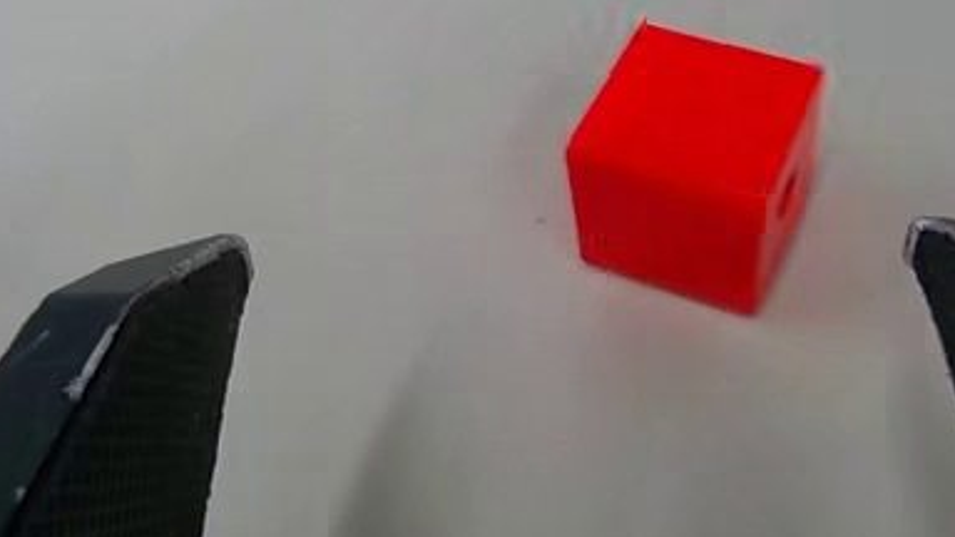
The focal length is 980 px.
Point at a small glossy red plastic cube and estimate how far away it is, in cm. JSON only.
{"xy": [692, 160], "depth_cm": 12.8}
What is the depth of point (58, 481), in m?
0.061
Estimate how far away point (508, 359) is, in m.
0.144
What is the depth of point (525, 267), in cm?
15.4
